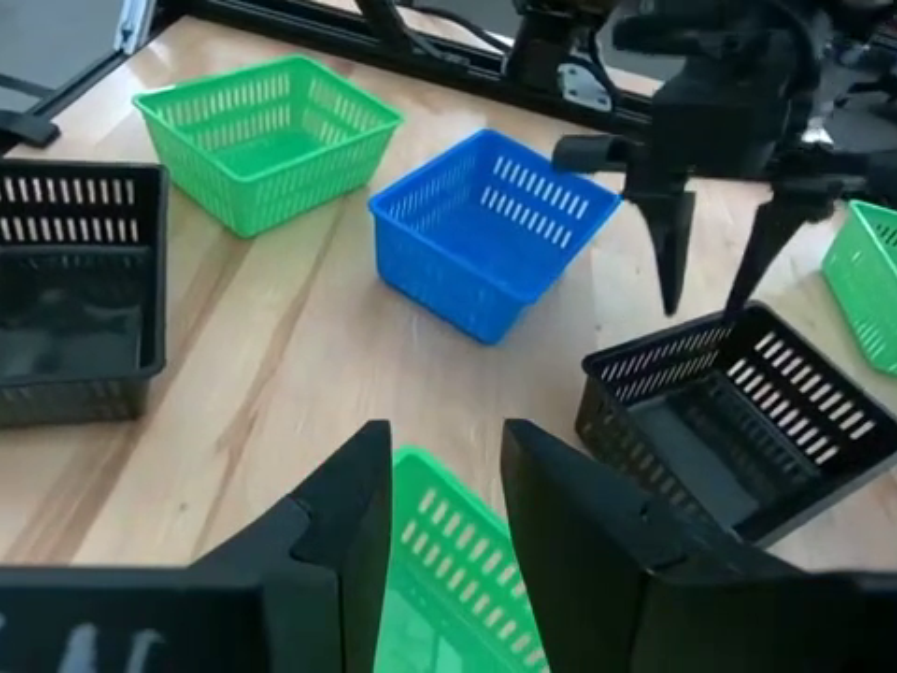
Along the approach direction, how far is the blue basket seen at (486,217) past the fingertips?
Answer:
369 mm.
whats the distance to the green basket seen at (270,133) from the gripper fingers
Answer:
424 mm.
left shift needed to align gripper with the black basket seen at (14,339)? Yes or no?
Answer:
Yes.
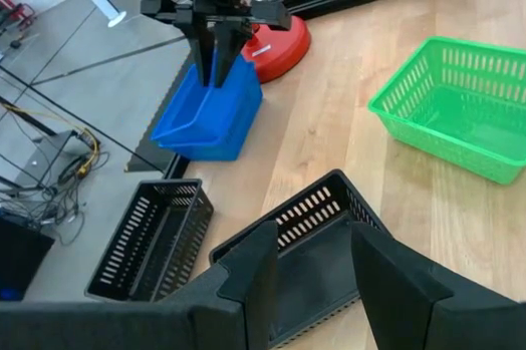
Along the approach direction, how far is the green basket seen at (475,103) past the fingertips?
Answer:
256 mm.
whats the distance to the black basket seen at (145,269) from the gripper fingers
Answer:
377 mm.
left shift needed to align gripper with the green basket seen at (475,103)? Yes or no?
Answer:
No.
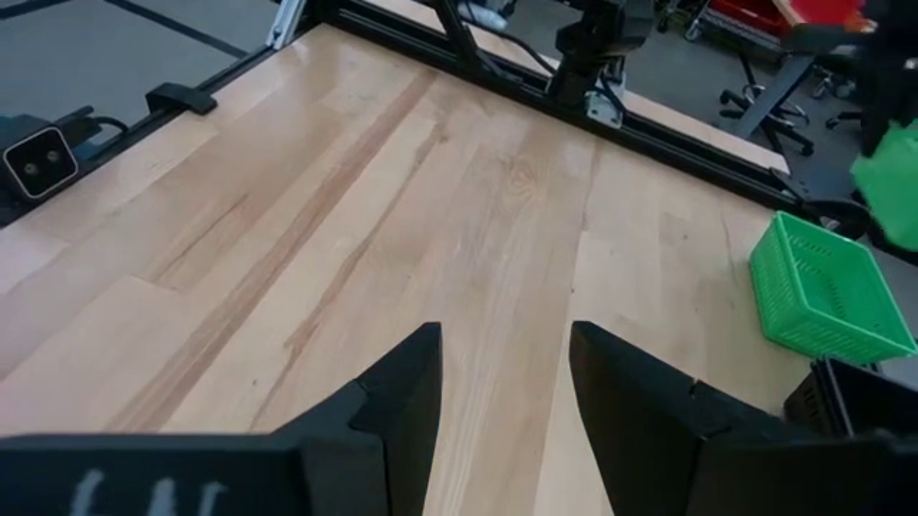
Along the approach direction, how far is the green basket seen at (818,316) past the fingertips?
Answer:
282 mm.
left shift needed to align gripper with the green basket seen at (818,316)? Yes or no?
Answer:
No.
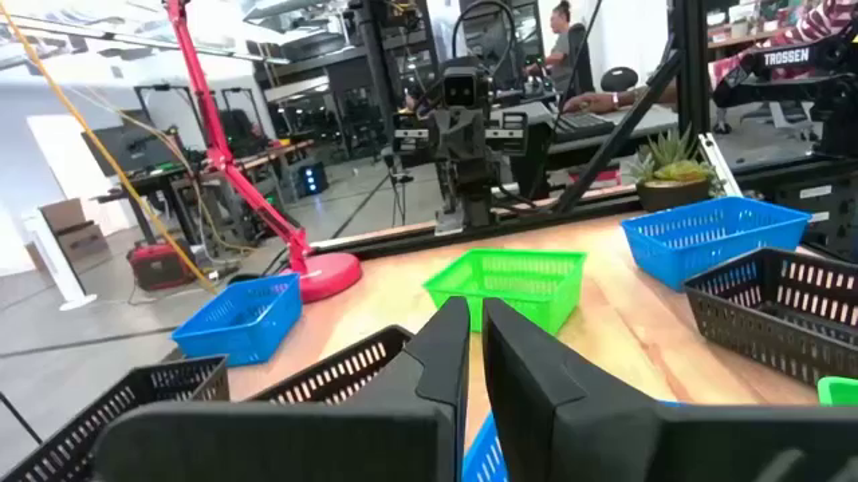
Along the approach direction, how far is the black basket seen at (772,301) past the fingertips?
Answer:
261 mm.
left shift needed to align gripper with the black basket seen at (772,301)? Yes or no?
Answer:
No.
